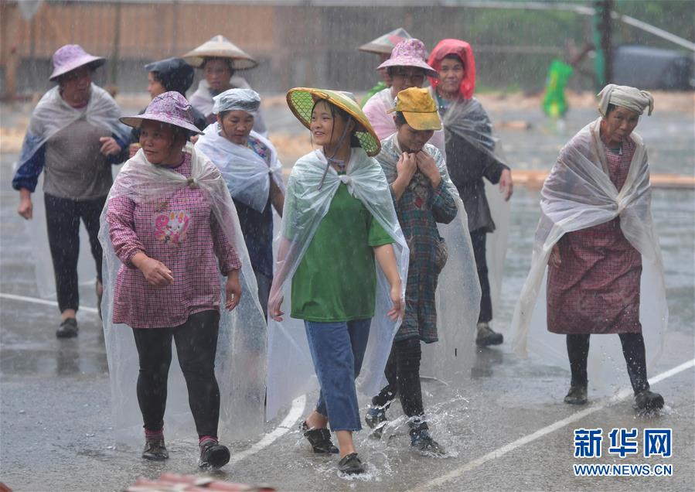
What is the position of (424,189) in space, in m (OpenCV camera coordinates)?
(0.37, -0.27, 11.79)

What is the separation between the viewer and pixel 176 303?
10750 millimetres

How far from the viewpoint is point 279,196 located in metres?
13.3

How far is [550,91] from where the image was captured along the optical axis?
6230cm

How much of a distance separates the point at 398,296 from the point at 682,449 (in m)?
1.80

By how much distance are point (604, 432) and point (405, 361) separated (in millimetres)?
1261

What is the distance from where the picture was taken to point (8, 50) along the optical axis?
68.8 m

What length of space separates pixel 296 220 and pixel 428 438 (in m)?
1.40

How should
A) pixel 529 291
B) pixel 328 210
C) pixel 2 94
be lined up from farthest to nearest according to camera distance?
pixel 2 94
pixel 529 291
pixel 328 210

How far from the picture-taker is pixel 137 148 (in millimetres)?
14638

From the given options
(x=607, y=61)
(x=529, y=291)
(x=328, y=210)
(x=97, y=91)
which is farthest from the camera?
(x=607, y=61)

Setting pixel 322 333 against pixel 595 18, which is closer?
pixel 322 333

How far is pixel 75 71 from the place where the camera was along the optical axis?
16.2m

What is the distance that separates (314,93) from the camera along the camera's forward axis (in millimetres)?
10789

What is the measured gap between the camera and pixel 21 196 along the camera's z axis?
1675 cm

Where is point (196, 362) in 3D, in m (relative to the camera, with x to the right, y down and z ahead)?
(-0.68, 0.52, 10.86)

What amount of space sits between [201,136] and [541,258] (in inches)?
80.7

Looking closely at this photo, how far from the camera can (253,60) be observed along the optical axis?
16410 millimetres

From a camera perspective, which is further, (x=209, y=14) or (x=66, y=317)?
(x=209, y=14)

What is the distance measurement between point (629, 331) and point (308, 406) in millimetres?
1829

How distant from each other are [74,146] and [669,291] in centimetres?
588

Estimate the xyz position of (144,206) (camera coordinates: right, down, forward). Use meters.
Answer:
(-0.90, -0.18, 10.73)

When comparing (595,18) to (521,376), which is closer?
(521,376)
